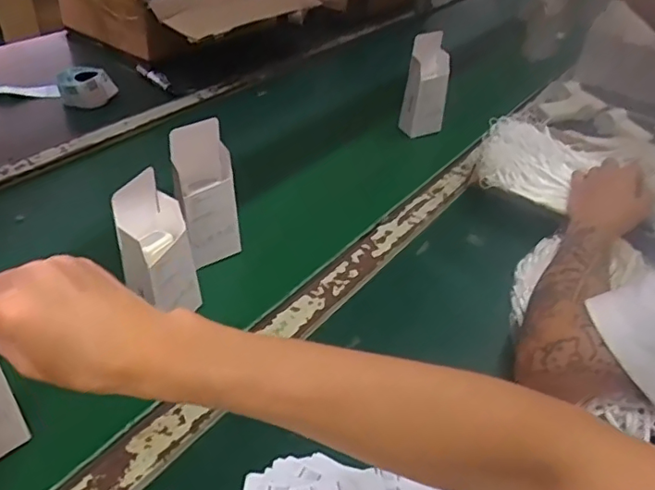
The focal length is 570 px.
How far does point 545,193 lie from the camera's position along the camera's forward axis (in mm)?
769

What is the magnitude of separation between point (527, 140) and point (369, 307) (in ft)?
1.245

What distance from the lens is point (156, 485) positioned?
1.493 feet

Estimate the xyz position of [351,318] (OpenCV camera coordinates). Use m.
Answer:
(0.025, 0.078, 0.612)

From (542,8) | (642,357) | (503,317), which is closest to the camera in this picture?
(642,357)

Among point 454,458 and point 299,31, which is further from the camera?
point 299,31

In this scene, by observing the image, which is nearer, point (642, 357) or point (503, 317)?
point (642, 357)

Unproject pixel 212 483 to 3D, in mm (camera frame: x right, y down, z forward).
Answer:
(-92, 191, 458)

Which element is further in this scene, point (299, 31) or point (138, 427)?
point (299, 31)

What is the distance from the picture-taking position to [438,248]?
0.702m

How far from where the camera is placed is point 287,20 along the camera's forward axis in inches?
48.67

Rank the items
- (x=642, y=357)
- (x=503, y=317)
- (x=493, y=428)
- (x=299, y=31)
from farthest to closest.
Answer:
(x=299, y=31)
(x=503, y=317)
(x=642, y=357)
(x=493, y=428)

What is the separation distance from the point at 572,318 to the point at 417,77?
19.19 inches

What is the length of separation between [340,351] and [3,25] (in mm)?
2455

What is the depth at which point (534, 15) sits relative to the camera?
115.4 cm

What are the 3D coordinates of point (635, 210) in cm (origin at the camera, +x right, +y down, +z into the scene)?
(37.0, -4.2, 68.9)

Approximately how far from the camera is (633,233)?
27.16 inches

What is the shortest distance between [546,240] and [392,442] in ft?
1.477

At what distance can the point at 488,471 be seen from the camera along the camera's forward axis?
1.063ft

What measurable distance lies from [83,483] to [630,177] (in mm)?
664

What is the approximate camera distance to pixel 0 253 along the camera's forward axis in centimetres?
64.5

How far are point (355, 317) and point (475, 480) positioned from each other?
11.53 inches

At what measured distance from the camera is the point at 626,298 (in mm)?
491
